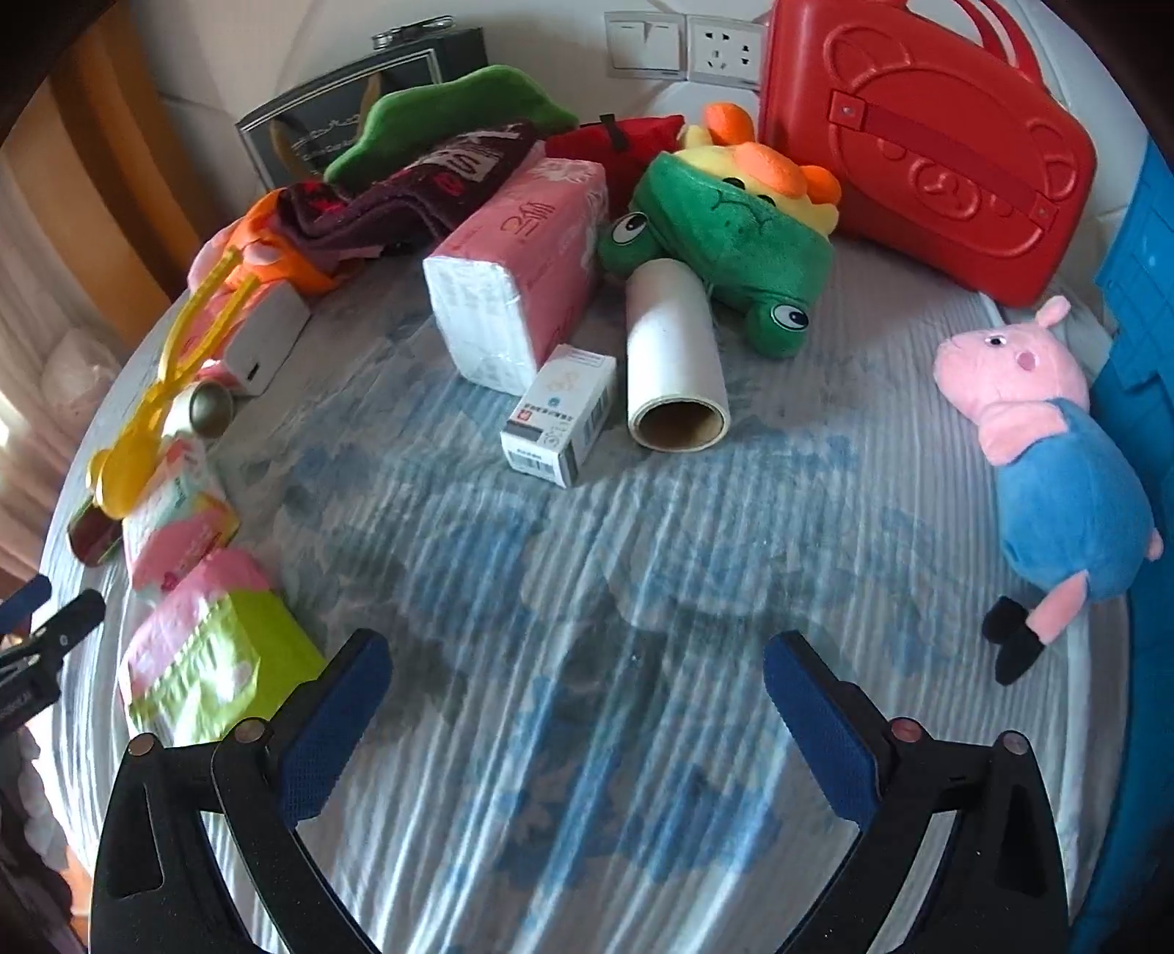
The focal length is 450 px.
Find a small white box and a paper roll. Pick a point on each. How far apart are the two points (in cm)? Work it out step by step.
Small white box: pixel (560, 414), depth ≈ 19.5 cm
Paper roll: pixel (676, 360), depth ≈ 18.6 cm
Gap across the image ≈ 5.5 cm
Depth gap = 19.5 - 18.6 = 0.9 cm
Straight-line distance = sqrt(gap across the image^2 + depth gap^2) = sqrt(5.5^2 + 0.9^2) = 5.6 cm
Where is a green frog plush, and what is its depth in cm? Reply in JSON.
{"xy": [726, 235], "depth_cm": 18.9}
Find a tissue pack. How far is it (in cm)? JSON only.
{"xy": [521, 271], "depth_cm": 16.9}
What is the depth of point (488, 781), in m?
0.155
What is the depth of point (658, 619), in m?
0.180
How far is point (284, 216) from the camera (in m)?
0.219
